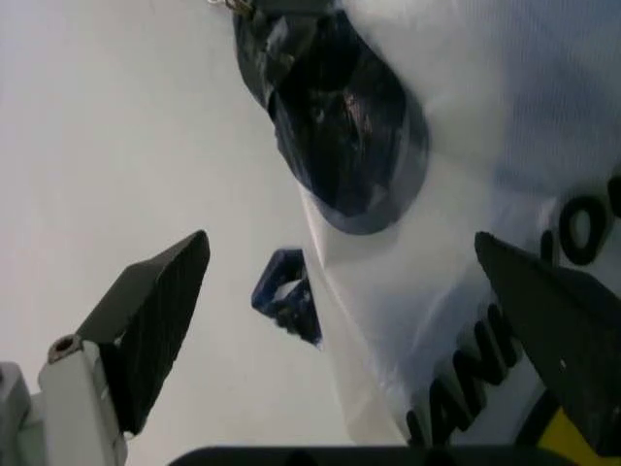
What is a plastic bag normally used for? It is used for carrying or storing things.
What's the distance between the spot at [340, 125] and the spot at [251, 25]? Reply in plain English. Measured point to point, the spot at [340, 125] and the spot at [251, 25] are 5.9 cm apart.
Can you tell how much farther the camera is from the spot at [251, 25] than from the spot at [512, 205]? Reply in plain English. The front-to-back separation from the spot at [512, 205] back to the spot at [251, 25] is 2.4 cm.
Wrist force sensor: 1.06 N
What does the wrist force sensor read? It reads 1.06 N
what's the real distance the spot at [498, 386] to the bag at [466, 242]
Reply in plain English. The direct distance between the spot at [498, 386] and the bag at [466, 242] works out to 4.3 cm.
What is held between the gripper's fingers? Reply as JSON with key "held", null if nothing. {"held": null}
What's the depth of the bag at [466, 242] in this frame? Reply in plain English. The depth at the bag at [466, 242] is 12.8 cm.
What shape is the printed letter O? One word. Oval
